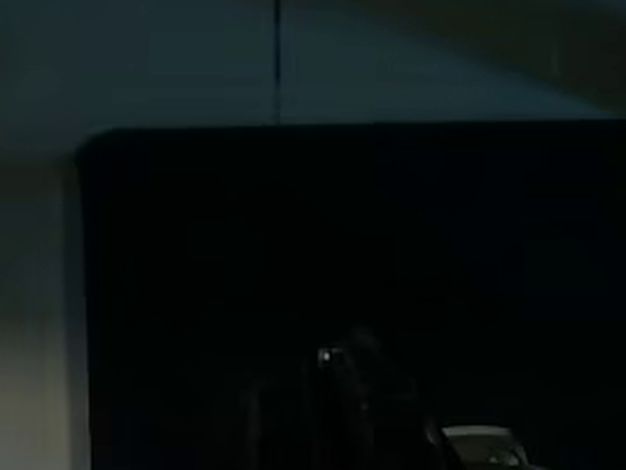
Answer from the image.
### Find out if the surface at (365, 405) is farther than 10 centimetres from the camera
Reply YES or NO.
NO

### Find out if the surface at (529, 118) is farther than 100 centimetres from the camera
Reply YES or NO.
NO

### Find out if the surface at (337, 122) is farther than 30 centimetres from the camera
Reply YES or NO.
YES

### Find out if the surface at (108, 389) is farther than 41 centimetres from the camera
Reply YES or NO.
YES

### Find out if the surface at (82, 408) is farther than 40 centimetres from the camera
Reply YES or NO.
YES

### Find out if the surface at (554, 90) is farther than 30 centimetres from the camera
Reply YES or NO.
YES

